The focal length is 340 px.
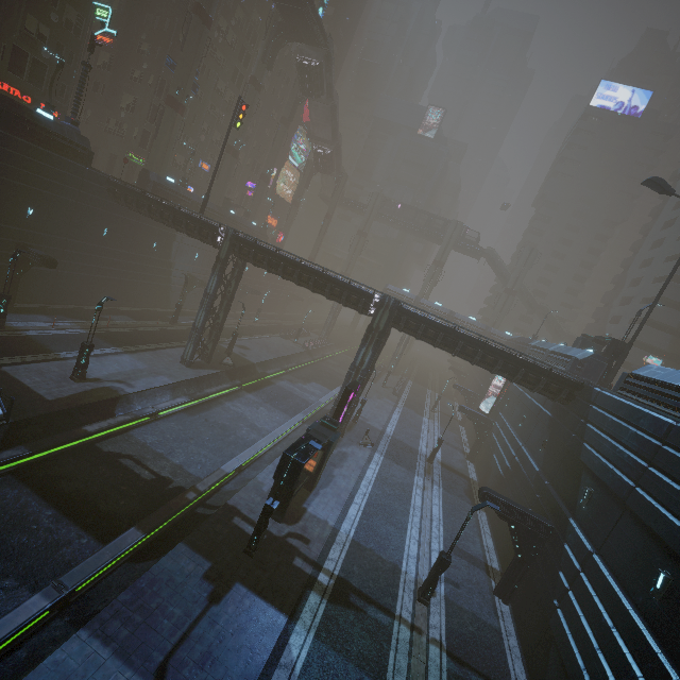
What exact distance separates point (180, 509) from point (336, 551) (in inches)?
296

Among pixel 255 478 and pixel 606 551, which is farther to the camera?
pixel 255 478

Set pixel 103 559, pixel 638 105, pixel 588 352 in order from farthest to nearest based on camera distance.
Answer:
pixel 638 105 > pixel 588 352 > pixel 103 559

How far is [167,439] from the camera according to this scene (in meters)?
20.7

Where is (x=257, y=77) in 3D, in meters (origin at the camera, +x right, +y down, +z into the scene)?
(-10.82, -34.56, 44.69)

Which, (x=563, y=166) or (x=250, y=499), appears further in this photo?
(x=563, y=166)

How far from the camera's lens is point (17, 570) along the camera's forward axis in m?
11.3

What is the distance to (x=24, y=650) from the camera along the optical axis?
952cm

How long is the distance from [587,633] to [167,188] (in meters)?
44.2

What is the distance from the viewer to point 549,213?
239 ft

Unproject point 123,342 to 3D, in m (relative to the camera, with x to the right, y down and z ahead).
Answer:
(-17.92, 0.22, 28.17)

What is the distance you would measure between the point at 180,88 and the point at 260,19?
2783 cm

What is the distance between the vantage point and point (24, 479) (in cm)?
1445

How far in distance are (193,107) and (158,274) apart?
82.5ft

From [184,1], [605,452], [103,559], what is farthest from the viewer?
[184,1]

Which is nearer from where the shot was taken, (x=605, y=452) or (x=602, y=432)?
(x=605, y=452)

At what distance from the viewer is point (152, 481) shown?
17.1m

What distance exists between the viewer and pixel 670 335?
42938mm

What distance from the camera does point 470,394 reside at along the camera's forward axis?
45.8 meters

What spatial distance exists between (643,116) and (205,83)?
81.7m

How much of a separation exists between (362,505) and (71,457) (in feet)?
51.1

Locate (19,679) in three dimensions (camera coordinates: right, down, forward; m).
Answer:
(-8.11, 8.60, 8.61)

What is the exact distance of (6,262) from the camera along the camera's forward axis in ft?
83.4
